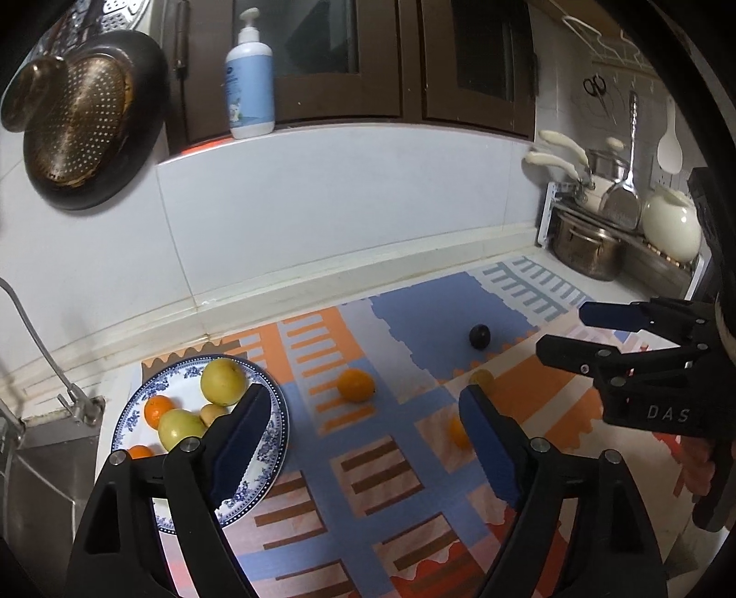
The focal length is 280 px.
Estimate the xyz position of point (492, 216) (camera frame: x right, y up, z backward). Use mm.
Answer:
(255, 190, -499)

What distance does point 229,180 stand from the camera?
0.281 m

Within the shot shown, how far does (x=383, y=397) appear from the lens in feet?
0.905

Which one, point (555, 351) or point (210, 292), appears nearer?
point (555, 351)

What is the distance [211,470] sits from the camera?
0.202ft

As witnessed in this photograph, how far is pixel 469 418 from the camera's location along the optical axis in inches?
3.87

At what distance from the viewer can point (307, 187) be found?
1.083ft

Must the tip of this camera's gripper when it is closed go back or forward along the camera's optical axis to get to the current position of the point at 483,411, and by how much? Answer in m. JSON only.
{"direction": "back", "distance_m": 0.042}

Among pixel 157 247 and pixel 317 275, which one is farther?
pixel 317 275

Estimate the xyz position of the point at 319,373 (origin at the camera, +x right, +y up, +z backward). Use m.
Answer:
(-0.050, -0.067, -0.303)

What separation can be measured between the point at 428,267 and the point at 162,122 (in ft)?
1.481

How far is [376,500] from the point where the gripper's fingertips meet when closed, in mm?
129

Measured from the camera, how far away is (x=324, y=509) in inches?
7.21

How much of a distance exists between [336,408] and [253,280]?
21.1 centimetres

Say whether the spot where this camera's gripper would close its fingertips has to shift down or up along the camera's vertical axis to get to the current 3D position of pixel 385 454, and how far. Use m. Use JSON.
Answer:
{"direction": "down", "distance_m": 0.089}

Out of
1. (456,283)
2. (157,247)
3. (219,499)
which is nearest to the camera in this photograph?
(219,499)

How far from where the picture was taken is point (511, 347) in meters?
0.321

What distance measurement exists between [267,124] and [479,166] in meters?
0.351

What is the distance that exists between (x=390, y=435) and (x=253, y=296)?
25.3 cm

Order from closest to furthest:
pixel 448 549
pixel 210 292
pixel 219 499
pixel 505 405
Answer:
1. pixel 219 499
2. pixel 448 549
3. pixel 505 405
4. pixel 210 292

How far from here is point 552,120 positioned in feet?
1.441

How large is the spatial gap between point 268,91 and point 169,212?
0.189 m

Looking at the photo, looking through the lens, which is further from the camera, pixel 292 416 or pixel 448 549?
pixel 292 416

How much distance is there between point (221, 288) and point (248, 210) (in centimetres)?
11.3

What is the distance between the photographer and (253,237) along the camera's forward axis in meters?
0.335

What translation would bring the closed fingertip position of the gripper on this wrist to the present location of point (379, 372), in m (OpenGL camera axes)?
(0.017, -0.030, -0.172)

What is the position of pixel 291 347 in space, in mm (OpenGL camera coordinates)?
(-89, -43, -336)
